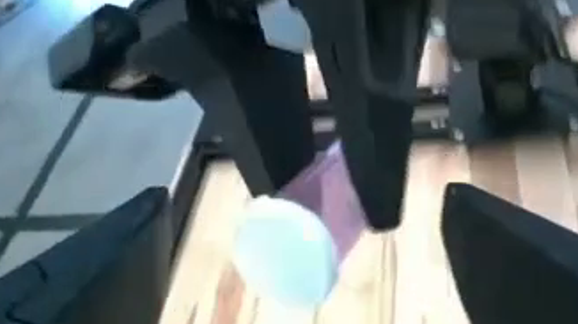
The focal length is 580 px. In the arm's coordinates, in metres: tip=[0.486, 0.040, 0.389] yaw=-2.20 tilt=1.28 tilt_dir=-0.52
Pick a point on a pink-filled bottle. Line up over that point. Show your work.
Pink-filled bottle: pixel (300, 231)
Going straight down, the gripper lands: below the image
Error right in the image ≈ -0.005 m
Error up in the image ≈ 0.011 m
Image right, in the arm's axes = (cos(yaw), sin(yaw)) = (cos(-2.20), sin(-2.20)) = (-0.589, -0.808)
Image up, in the arm's axes = (-sin(yaw), cos(yaw)) = (0.808, -0.589)
Move = error right * image right + error up * image up = -0.005 * (-0.589, -0.808) + 0.011 * (0.808, -0.589) = (0.012, -0.002) m
New position = tip + move = (0.486, 0.040) + (0.012, -0.002) = (0.498, 0.038) m
Distance to move = sqrt(0.012^2 + (-0.002)^2) = 0.012 m
Lined up already (within 0.02 m)? 0.012 < 0.02, so yes
